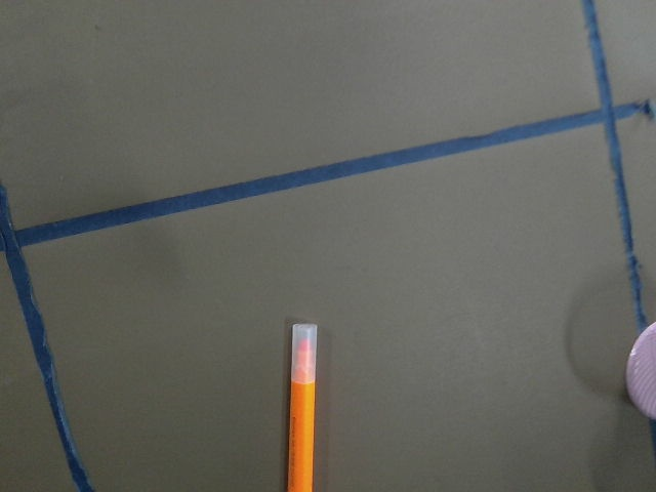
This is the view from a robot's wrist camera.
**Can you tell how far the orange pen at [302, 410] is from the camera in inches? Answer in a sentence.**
In camera coordinates, the orange pen at [302, 410] has a depth of 12.1 inches.

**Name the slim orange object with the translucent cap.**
A highlighter or marker pen

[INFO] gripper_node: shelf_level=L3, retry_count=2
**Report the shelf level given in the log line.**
The shelf level is L3.

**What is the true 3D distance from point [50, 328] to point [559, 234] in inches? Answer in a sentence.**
Measured point to point, point [50, 328] and point [559, 234] are 13.3 inches apart.

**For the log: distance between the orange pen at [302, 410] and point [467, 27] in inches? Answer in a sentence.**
Measured in 3D, the distance from the orange pen at [302, 410] to point [467, 27] is 10.8 inches.

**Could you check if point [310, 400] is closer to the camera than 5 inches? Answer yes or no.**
No

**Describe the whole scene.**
A plain grey-brown surface is seen from above, marked with strips of blue tape that cross near the left and right sides. A capped, brightly coloured marker lies near the bottom centre. A round, pinkish-purple object is partly cut off at the right edge.

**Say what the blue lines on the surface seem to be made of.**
Adhesive tape

